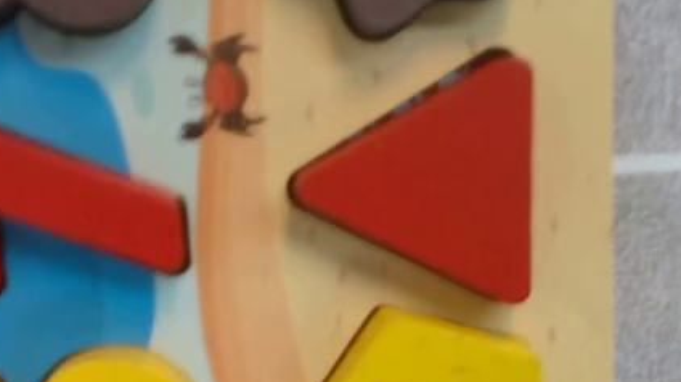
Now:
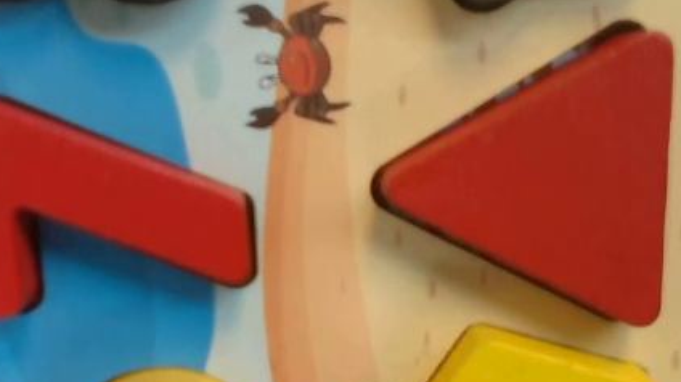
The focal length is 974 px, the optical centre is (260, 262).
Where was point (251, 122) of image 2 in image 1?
[182, 135]
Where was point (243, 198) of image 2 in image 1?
[177, 199]
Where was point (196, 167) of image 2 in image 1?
[136, 174]
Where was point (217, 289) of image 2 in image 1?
[157, 278]
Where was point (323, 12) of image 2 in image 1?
[240, 41]
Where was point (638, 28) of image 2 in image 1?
[507, 54]
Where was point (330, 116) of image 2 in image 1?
[248, 130]
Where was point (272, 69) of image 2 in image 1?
[198, 91]
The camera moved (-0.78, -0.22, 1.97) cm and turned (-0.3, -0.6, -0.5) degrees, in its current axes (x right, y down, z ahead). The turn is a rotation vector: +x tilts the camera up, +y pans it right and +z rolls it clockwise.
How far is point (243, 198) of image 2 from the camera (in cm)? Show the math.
Match in image 1: (177, 199)
Lens distortion: small
With the camera's turn undone = (177, 199) rotated by (0.3, 0.6, 0.5) degrees = (188, 193)
Parallax in x = 188 - 243 = -55 px
Pixels from centre = 188 - 260 = -72 px
Depth = (focal length · move right - pixels from centre · move ahead) / parallax = (974 · (-0.78) - (-72) · 1.97) / (-55) = (-759.72 - (-141.84)) / (-55) = -617.88 / (-55) = 11.2 cm
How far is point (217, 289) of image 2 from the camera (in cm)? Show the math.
Match in image 1: (157, 278)
Lens distortion: small
With the camera's turn undone = (157, 278) rotated by (0.3, 0.6, 0.5) degrees = (167, 272)
Parallax in x = 167 - 217 = -50 px
Pixels from centre = 167 - 260 = -93 px
Depth = (focal length · move right - pixels from centre · move ahead) / parallax = (974 · (-0.78) - (-93) · 1.97) / (-50) = (-759.72 - (-183.21)) / (-50) = -576.51 / (-50) = 11.5 cm
